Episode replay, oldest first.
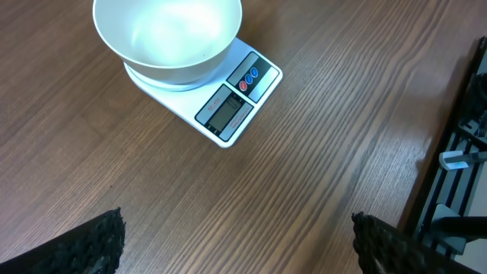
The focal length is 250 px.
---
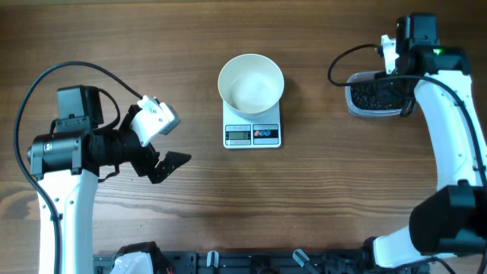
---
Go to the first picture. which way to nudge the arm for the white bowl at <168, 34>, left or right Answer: left
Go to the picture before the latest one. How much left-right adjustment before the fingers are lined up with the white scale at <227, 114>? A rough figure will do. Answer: 22 mm to the left
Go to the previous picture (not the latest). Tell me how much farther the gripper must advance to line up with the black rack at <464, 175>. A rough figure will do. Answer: roughly 227 mm
